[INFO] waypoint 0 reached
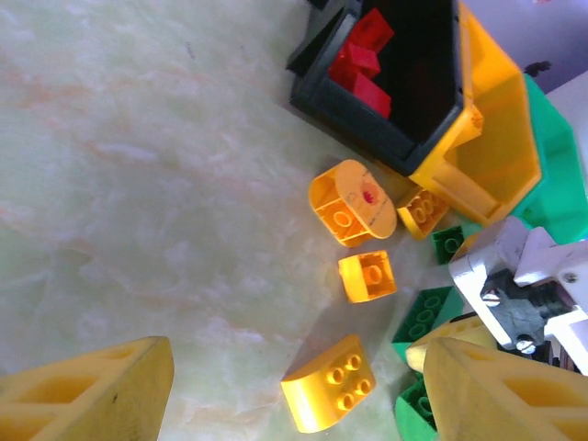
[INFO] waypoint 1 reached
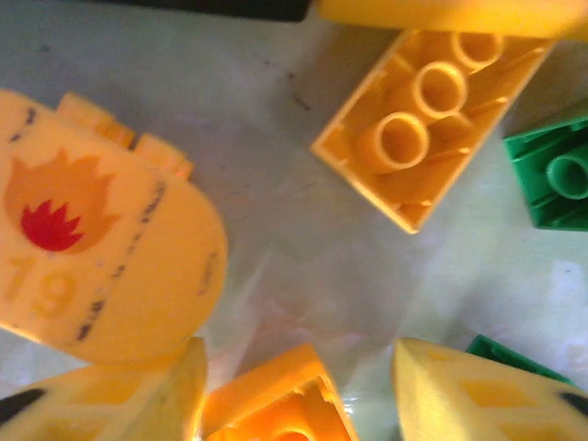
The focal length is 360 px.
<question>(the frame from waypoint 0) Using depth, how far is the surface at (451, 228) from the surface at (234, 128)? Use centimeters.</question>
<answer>21.4 cm</answer>
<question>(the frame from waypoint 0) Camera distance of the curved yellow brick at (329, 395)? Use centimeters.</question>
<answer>20.6 cm</answer>
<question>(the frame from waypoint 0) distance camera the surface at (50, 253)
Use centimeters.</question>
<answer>16.4 cm</answer>
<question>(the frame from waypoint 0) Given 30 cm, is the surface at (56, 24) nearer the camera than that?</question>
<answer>yes</answer>
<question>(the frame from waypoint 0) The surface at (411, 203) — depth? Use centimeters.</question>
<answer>31.5 cm</answer>
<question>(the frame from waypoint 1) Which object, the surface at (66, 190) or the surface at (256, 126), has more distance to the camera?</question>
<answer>the surface at (256, 126)</answer>
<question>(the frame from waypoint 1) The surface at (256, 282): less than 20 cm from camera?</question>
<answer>yes</answer>
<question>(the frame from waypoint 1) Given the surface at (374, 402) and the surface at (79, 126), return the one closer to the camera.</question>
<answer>the surface at (79, 126)</answer>
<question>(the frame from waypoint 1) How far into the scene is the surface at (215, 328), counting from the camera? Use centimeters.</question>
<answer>10.0 cm</answer>
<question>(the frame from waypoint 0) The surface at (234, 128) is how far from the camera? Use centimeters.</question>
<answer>24.4 cm</answer>
